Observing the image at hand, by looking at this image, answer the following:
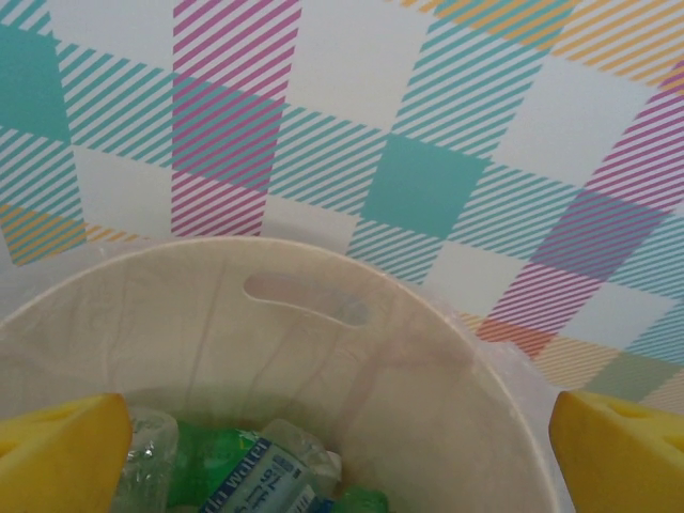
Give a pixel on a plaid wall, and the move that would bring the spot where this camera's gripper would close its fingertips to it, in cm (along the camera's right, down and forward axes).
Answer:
(353, 118), offset (1.3, -14.6, 24.1)

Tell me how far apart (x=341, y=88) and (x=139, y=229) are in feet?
0.811

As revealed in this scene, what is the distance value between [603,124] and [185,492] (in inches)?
16.85

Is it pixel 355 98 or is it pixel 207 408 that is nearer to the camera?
pixel 355 98

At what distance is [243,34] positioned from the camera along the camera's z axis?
0.299m

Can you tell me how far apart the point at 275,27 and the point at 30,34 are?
184 mm

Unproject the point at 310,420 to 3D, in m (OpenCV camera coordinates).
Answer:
(-0.022, 0.141, 0.363)

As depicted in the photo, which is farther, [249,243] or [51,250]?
[51,250]

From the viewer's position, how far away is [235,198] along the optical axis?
1.277 ft

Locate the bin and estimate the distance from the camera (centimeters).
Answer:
(428, 353), 26.3 centimeters

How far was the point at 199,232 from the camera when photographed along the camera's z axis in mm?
418

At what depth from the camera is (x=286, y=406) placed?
0.362 m

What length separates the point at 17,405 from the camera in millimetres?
192

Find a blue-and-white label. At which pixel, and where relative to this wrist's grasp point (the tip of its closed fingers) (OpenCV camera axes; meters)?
[257, 490], offset (-0.053, 0.120, 0.185)

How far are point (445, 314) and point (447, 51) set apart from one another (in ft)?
0.614

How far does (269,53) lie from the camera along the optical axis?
30.6 cm

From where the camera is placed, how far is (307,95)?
0.324 metres

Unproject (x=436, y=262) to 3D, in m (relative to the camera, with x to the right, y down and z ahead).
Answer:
(0.101, 0.004, 0.422)

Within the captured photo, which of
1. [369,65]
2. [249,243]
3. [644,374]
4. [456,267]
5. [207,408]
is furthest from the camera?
[644,374]

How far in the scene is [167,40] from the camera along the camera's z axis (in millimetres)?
304
